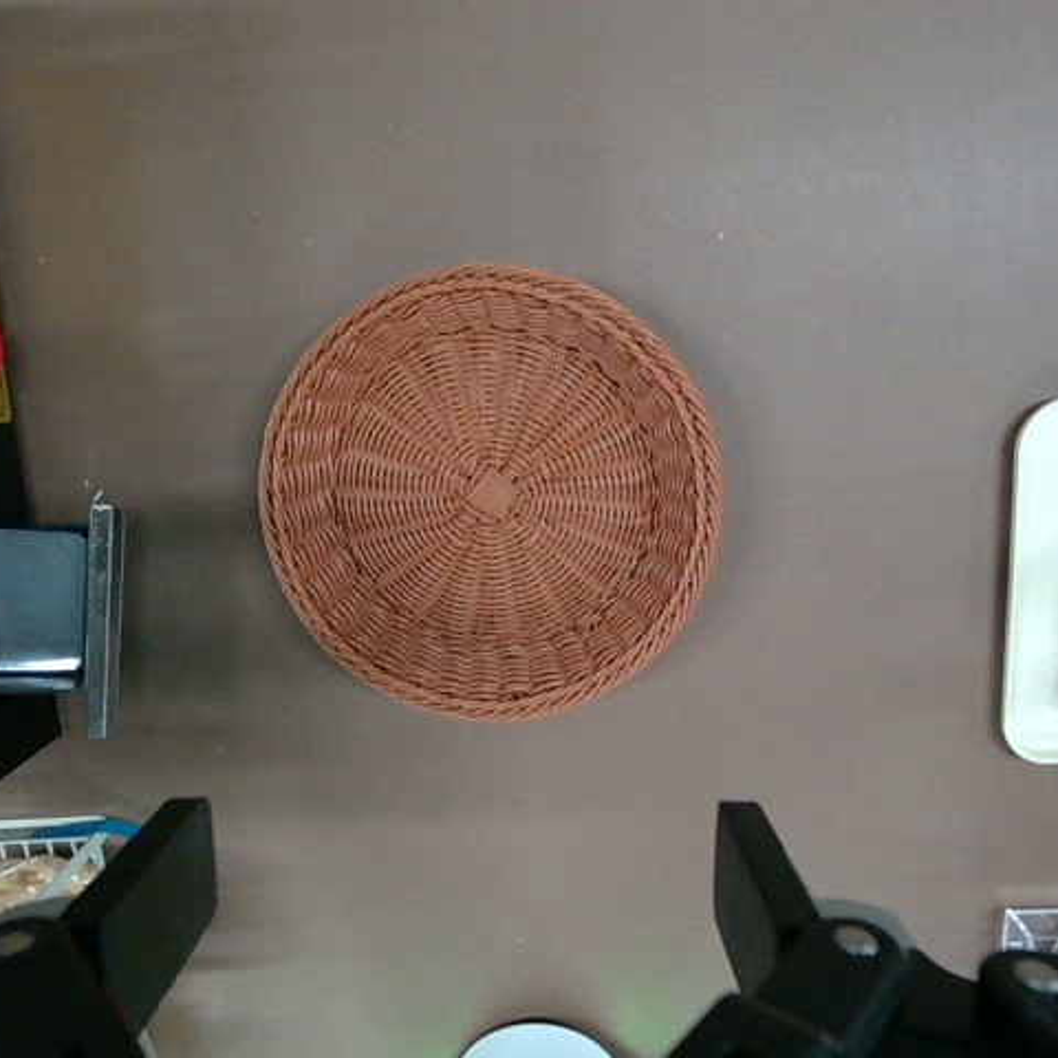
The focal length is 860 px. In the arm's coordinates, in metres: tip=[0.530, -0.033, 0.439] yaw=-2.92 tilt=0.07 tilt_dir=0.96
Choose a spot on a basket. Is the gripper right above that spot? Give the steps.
Basket: pixel (490, 490)
Where the gripper would land: (544, 485)
Error right in the picture ≈ -0.037 m
Error up in the picture ≈ -0.003 m
Picture right, in the arm's axes = (cos(yaw), sin(yaw)) = (cos(-2.92), sin(-2.92)) = (-0.976, -0.220)
Picture up, in the arm's axes = (-sin(yaw), cos(yaw)) = (0.220, -0.976)
Move = error right × picture right + error up × picture up = -0.037 × (-0.976, -0.220) + (-0.003) × (0.220, -0.976) = (0.035, 0.011) m
Target = tip + move = (0.530, -0.033) + (0.035, 0.011) = (0.565, -0.022) m
Length of the move = √(0.035² + 0.011²) = 0.037 m
Lined up (within 0.02 m)? 0.037 ≥ 0.02, so no
